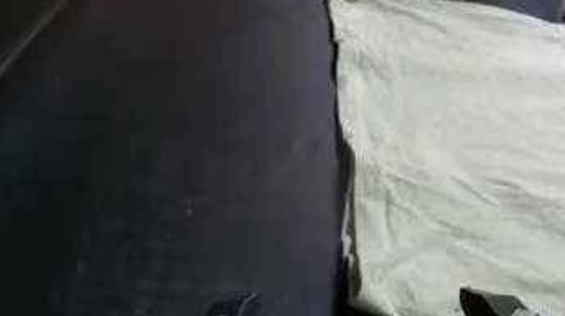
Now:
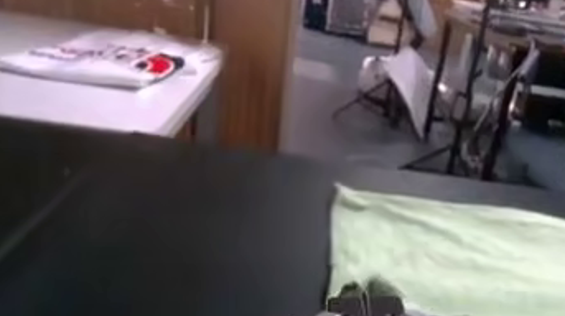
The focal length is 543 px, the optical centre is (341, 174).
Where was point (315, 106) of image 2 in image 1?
out of view
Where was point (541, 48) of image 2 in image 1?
out of view
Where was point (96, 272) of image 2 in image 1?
[116, 77]
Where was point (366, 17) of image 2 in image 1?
out of view
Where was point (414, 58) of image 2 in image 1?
out of view
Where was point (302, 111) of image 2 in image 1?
out of view
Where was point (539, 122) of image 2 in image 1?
out of view
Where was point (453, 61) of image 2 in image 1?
out of view
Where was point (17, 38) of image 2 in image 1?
out of view
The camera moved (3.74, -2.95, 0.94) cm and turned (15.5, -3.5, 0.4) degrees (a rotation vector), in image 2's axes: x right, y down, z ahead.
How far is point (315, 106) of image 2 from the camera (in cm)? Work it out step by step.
Same point in image 1: out of view, so can't triangulate
Estimated depth: about 365.0 cm
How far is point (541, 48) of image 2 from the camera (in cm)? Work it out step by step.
Same point in image 1: out of view, so can't triangulate
Estimated depth: about 210.3 cm
